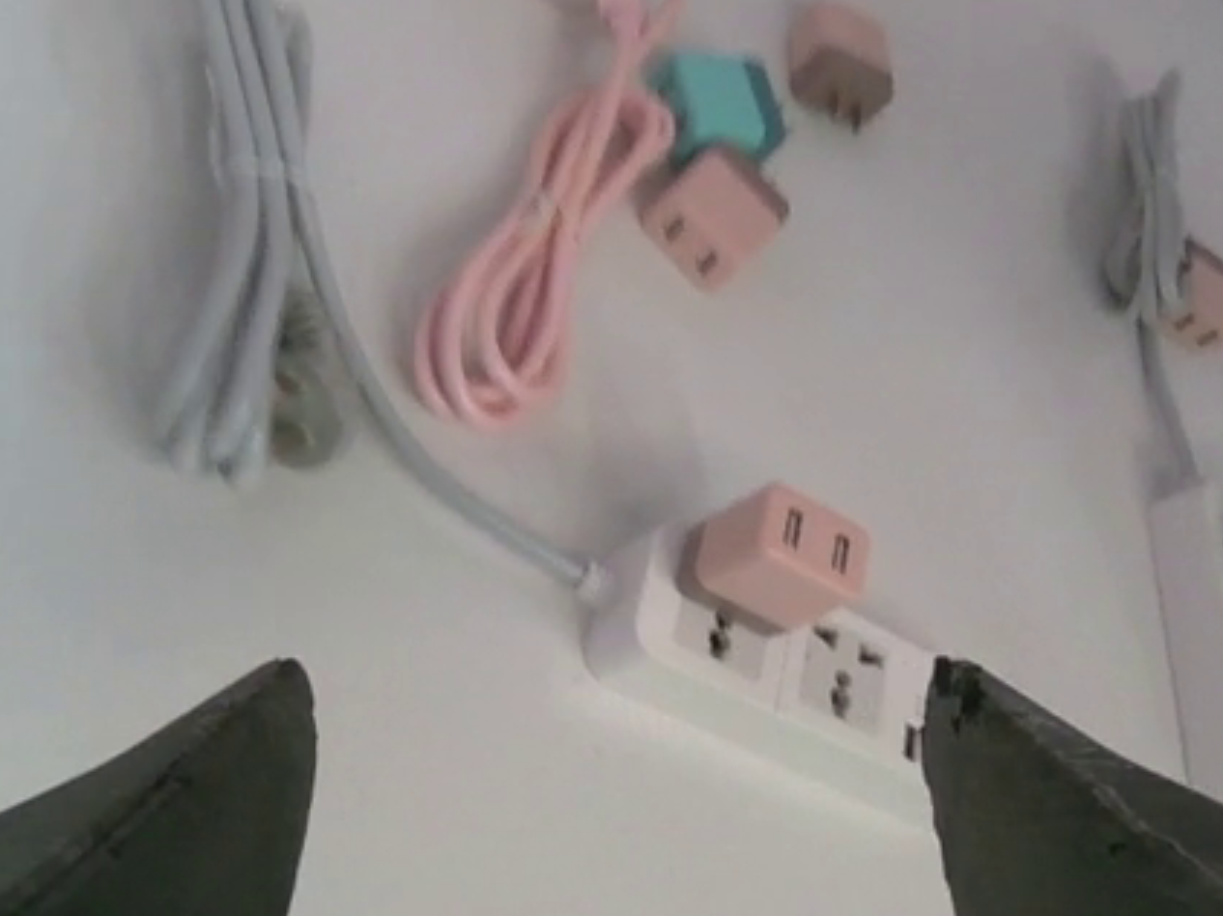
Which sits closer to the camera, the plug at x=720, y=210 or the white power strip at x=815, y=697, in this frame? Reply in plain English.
The white power strip is in front.
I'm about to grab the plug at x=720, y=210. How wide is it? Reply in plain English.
I'd put it at 4.8 centimeters.
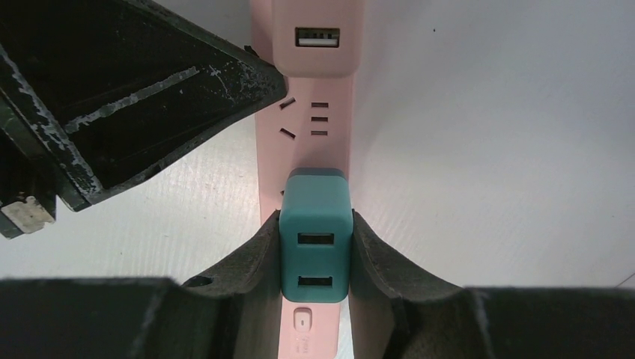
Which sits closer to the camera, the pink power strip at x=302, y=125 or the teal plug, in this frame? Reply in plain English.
The teal plug is in front.
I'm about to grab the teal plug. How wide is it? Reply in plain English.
I'd put it at 2.6 centimeters.
